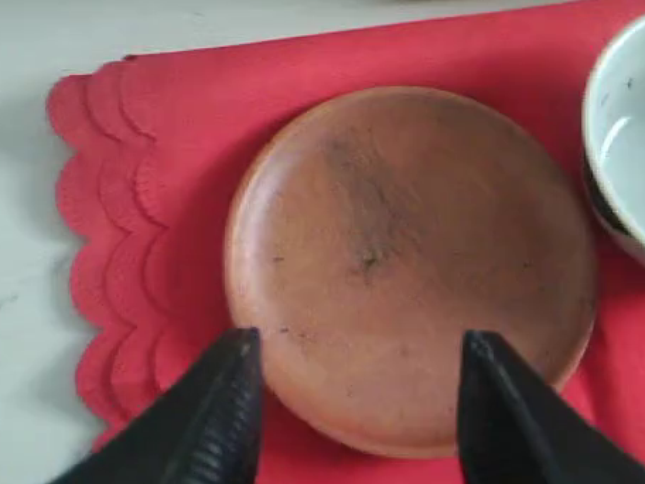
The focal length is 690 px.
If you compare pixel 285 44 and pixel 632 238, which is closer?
pixel 632 238

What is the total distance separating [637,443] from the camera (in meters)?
0.272

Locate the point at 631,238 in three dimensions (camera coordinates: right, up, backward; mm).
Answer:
(114, 1, -252)

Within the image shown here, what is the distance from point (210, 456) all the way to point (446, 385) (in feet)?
0.628

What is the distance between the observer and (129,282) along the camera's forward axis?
275 mm

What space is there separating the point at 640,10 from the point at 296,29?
16.2 centimetres

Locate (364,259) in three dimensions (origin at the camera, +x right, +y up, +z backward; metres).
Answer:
(0.017, -0.007, -0.279)

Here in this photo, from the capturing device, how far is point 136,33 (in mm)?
314

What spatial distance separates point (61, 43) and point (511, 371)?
27.4 centimetres

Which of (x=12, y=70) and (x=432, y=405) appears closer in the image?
(x=432, y=405)

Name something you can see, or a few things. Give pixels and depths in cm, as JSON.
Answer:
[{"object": "brown plate", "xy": [406, 242], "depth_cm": 28.2}]

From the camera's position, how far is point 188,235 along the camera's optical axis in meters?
0.279

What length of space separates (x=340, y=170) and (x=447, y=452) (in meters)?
0.116

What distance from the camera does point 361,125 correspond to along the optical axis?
0.291 m

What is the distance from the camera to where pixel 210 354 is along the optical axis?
4.17 inches

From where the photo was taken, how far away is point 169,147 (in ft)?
0.931

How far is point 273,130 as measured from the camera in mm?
292

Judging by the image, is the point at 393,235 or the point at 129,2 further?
the point at 129,2
